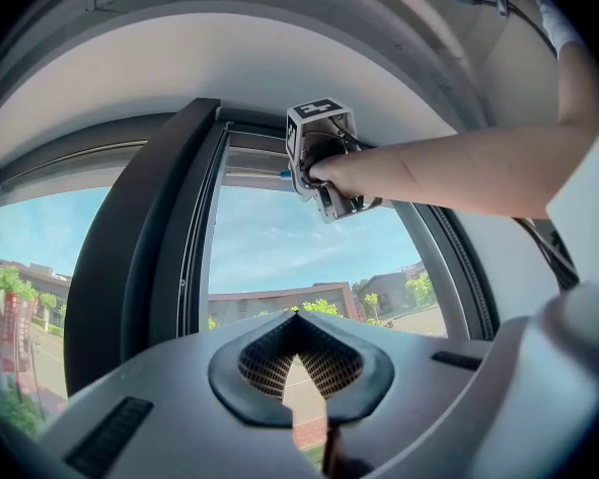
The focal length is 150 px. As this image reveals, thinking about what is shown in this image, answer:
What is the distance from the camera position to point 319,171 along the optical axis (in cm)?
19.7

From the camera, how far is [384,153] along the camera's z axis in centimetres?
12.9

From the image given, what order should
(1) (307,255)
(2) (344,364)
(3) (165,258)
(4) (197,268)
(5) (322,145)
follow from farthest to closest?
(1) (307,255) → (5) (322,145) → (4) (197,268) → (3) (165,258) → (2) (344,364)

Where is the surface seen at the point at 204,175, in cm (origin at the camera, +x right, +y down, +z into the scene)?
(-13.8, -9.3, 19.1)

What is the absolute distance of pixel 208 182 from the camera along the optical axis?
203 millimetres

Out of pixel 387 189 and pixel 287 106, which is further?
pixel 287 106

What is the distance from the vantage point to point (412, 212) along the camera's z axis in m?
0.62

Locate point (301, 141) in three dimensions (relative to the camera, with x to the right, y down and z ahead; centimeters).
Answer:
(0.3, -11.5, 16.1)

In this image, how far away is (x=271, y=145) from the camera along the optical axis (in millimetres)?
411

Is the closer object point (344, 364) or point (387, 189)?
point (344, 364)

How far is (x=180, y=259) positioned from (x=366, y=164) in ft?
0.70

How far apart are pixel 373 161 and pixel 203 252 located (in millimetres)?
216

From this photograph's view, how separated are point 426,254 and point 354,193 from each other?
675 mm

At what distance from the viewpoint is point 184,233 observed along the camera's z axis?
14.3cm

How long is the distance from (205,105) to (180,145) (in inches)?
8.62

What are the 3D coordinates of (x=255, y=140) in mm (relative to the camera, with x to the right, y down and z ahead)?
(-123, -286, 384)

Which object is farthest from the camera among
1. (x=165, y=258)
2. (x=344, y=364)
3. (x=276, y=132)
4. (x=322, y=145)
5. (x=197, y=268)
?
(x=276, y=132)

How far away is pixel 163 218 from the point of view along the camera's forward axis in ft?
0.45

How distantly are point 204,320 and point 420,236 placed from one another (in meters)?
0.82

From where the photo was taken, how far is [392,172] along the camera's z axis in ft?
0.42

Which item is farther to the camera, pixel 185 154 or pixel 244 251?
pixel 244 251

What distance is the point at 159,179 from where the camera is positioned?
0.442ft

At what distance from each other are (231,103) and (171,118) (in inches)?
8.54
